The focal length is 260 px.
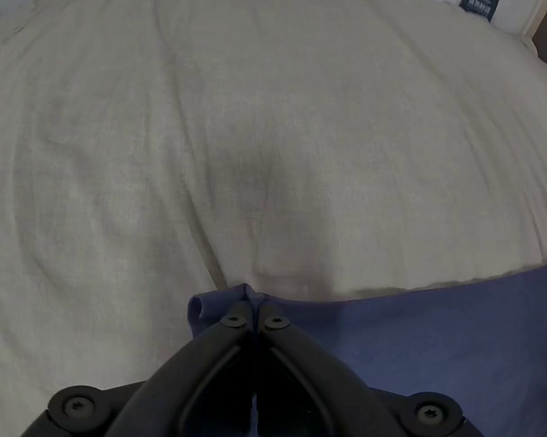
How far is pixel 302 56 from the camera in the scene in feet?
0.641

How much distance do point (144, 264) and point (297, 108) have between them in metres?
0.137

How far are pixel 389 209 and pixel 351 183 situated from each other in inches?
1.10

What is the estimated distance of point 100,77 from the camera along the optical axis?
164mm

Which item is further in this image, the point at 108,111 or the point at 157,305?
the point at 108,111

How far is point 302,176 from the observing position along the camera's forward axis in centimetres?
14.5

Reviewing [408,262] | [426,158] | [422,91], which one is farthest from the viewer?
[422,91]

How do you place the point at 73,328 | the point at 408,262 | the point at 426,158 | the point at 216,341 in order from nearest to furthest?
the point at 216,341
the point at 73,328
the point at 408,262
the point at 426,158

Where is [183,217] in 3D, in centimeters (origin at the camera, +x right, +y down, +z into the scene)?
(-4.7, 0.0, 12.7)

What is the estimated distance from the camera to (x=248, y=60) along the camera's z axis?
18.3 cm

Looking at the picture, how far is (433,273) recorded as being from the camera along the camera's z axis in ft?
0.431

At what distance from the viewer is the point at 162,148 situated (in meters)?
0.141

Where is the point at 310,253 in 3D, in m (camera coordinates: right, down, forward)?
(0.018, 0.018, 0.128)

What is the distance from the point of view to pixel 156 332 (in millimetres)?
106

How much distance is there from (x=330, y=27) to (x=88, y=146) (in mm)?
273

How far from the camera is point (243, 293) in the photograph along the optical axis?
0.385ft

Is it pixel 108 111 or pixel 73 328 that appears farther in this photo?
pixel 108 111

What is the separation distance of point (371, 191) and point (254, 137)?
0.079 m

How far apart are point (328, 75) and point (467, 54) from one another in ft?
1.024

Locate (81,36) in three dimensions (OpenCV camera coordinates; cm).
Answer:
(-23.6, -21.9, 19.7)

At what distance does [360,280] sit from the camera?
0.126 meters

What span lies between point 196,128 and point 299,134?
6.6cm

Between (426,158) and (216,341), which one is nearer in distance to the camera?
(216,341)
